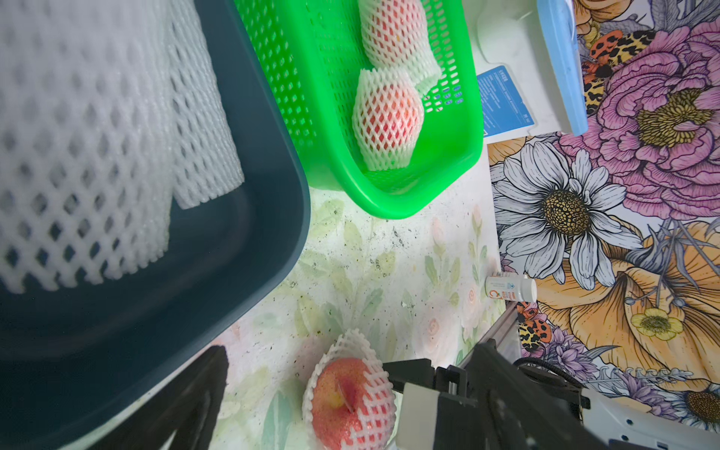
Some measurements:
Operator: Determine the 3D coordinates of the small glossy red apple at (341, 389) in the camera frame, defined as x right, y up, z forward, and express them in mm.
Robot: (-8, -116, 182)
